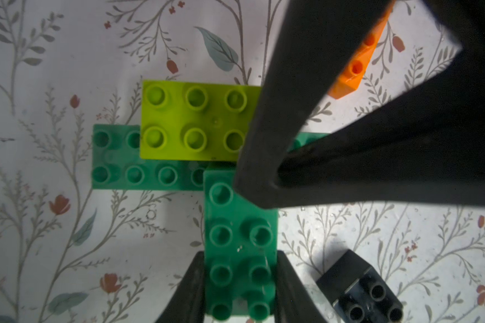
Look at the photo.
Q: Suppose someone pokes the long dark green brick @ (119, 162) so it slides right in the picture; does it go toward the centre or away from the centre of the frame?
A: toward the centre
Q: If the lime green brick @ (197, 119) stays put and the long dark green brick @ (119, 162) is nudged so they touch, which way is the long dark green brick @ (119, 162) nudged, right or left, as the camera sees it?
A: right
